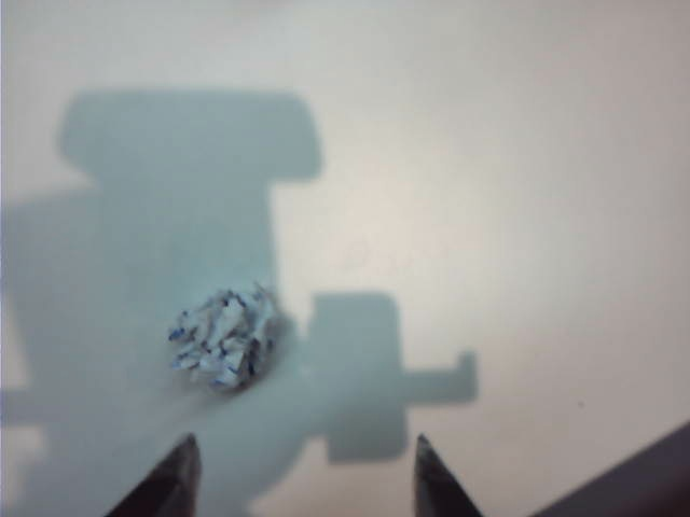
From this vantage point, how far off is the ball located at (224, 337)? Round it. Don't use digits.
Sixteen centimetres
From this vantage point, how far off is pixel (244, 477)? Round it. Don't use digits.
Nineteen centimetres
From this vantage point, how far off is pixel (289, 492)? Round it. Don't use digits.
Nineteen centimetres
